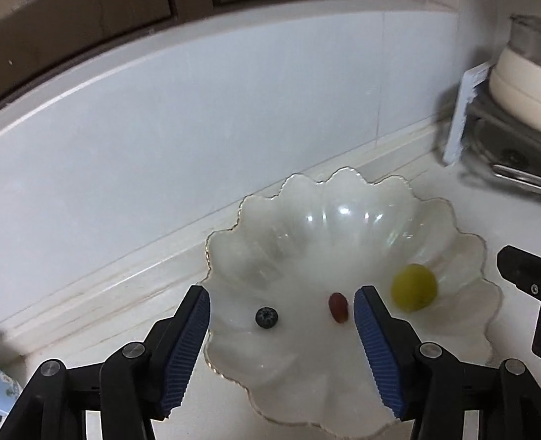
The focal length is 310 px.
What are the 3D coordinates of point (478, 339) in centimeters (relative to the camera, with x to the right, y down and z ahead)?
(17.7, 10.4, 20.2)

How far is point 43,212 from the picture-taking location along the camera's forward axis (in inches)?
8.91

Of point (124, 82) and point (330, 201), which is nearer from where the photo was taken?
point (124, 82)

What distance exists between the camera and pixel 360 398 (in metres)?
0.219

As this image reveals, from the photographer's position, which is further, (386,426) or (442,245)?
(442,245)

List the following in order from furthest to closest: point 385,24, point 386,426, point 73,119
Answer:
point 385,24 → point 73,119 → point 386,426

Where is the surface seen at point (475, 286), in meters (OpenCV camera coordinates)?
(0.198, 0.065, 0.241)

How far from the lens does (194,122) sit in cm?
26.0

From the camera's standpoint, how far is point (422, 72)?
0.363 m

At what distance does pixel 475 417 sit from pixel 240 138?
0.366m

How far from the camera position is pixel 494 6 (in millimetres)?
337

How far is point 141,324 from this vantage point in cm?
31.6

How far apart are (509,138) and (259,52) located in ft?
1.549

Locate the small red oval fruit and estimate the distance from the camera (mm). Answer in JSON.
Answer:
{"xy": [338, 307], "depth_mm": 285}

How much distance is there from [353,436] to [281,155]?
0.283 meters

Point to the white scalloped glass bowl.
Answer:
(459, 239)

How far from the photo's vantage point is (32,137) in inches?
7.27

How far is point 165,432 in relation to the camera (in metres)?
0.229

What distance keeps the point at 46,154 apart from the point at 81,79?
0.069m
